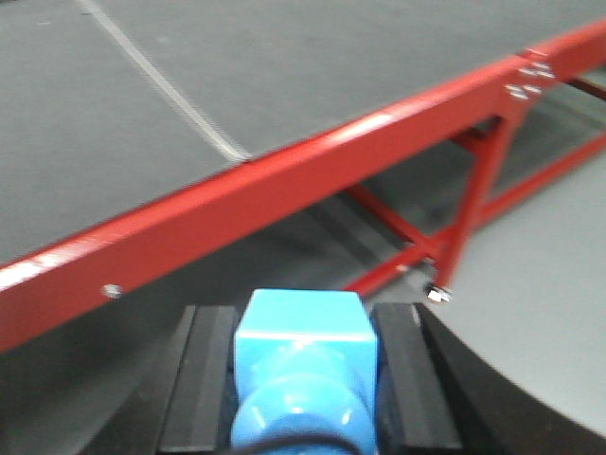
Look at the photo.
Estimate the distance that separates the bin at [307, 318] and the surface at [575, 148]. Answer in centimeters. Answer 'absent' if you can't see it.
absent
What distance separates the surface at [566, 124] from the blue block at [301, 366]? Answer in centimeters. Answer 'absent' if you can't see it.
about 241.4 cm
